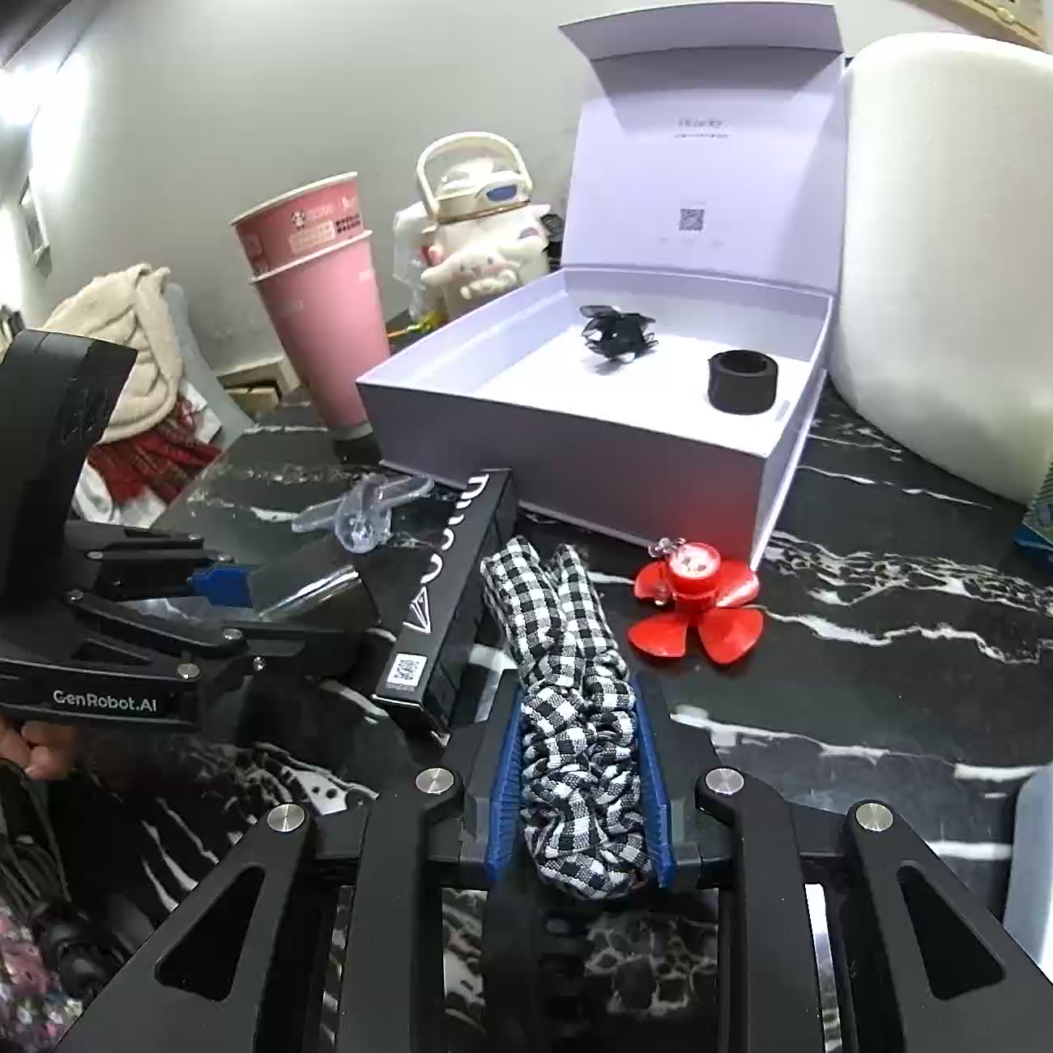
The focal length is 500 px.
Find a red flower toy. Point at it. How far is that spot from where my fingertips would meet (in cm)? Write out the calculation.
Where the fingertips would meet: at (584, 690), depth ≈ 12.9 cm
Red flower toy: at (691, 575), depth ≈ 16.1 cm
Ahead = object depth − fingertip depth = 16.1 − 12.9 = 3.2 cm
Right of the fingertips ≈ 3.5 cm
Down from the fingertips ≈ -2.9 cm
Total distance = √(ahead² + right² + down²) = √(3.2² + 3.5² + (-2.9)²) = 5.6 cm
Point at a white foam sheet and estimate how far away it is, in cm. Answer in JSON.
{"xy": [659, 393], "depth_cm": 30.1}
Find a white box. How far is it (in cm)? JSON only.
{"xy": [641, 462], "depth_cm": 18.3}
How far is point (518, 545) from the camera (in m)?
0.139
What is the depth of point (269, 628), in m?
0.141
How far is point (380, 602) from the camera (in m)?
0.208
